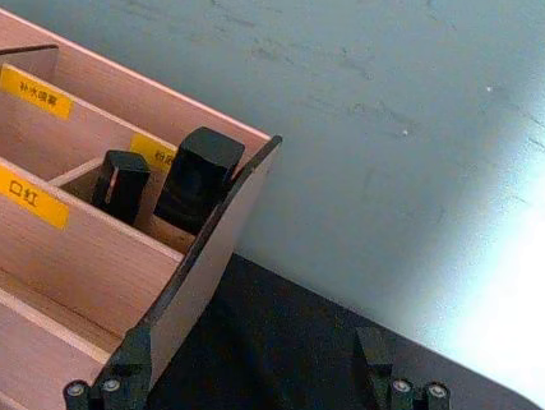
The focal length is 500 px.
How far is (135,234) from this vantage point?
0.749 ft

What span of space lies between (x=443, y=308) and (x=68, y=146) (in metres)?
0.330

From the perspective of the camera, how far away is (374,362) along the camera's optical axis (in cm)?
15.1

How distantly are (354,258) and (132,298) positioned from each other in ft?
0.799

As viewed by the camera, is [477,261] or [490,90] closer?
[490,90]

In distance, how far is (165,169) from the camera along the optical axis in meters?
0.277

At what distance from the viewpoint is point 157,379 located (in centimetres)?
29.5

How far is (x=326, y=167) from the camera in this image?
41.4 cm

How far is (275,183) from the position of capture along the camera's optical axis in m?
0.428

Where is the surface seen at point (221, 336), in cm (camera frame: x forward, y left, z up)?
(34.7, 3.5, -9.0)

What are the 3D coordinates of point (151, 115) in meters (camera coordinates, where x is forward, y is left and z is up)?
(0.326, 0.080, 0.059)

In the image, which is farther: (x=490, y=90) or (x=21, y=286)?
(x=490, y=90)

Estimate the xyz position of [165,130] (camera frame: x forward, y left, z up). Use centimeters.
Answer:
(32.8, 7.1, 4.9)

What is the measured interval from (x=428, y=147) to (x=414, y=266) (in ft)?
0.338

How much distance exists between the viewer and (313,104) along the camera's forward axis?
15.58 inches

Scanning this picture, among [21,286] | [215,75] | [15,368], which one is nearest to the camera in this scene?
[15,368]

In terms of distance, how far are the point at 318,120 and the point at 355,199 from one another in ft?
0.238

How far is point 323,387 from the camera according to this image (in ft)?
1.143

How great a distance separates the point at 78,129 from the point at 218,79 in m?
0.150

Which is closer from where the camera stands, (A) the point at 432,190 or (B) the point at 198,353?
(B) the point at 198,353

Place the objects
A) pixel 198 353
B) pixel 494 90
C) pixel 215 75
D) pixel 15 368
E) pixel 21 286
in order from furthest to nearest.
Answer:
pixel 215 75 > pixel 494 90 > pixel 198 353 > pixel 21 286 > pixel 15 368

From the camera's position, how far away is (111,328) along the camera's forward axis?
0.251 m

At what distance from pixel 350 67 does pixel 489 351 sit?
0.270 meters
